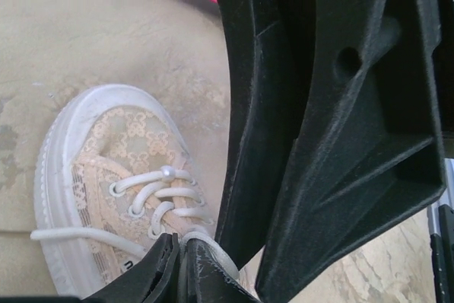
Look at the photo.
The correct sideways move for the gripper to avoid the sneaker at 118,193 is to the right.
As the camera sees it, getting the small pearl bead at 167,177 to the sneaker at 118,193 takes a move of 3 centimeters to the left, 1 centimeter down and 1 centimeter back.
